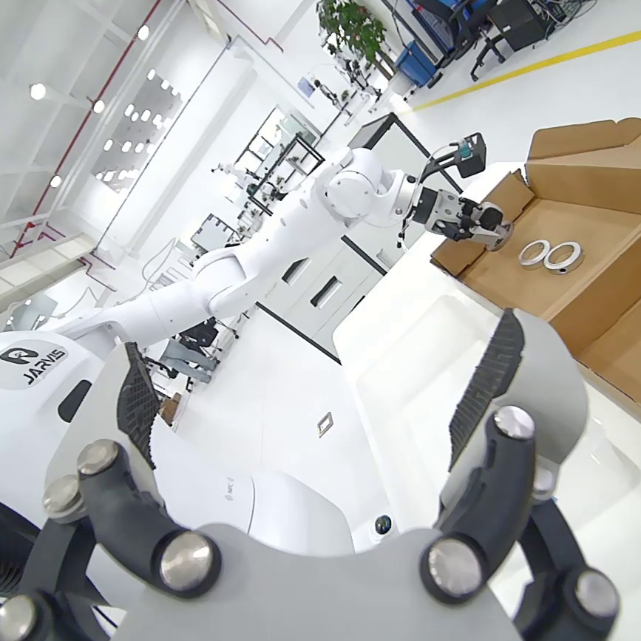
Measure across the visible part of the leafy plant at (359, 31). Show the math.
Real size ≈ 75.7 cm
Opposite edges: (318, 16), (384, 41)
Apparent size = √((384 − 318)² + (41 − 16)²) = 71 px
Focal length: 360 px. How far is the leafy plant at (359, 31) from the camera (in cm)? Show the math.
Distance = focal length × real size / apparent size = 360 × 75.7 / 71 = 383.8 cm
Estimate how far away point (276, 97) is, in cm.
539.7
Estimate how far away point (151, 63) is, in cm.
517.1
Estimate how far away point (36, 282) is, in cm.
533.1
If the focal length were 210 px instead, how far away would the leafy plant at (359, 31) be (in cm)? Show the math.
Distance = focal length × real size / apparent size = 210 × 75.7 / 71 = 223.9 cm
